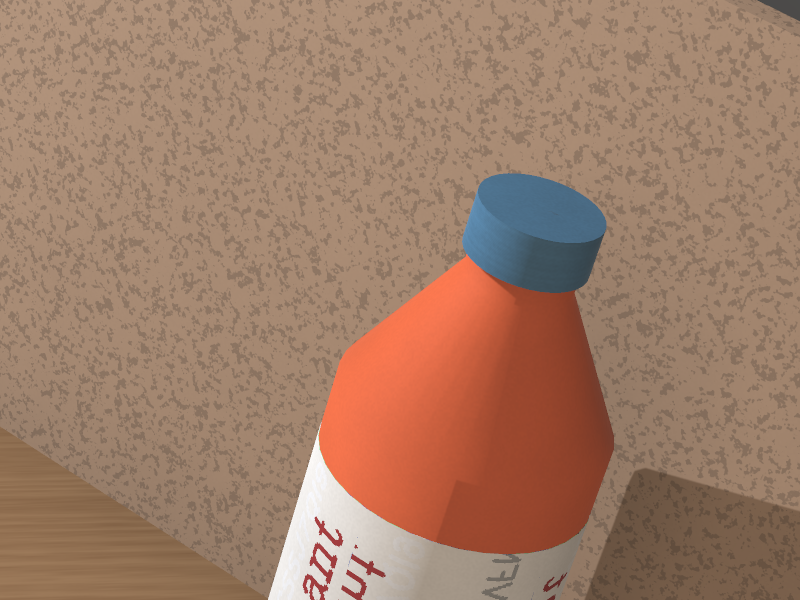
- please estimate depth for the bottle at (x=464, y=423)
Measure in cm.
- 59.8 centimetres
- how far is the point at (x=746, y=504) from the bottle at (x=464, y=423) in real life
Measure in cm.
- 9.5 centimetres
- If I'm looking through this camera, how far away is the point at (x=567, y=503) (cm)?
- 61.0 centimetres
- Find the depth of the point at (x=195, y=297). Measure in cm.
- 73.4 centimetres
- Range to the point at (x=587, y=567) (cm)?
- 68.9 centimetres
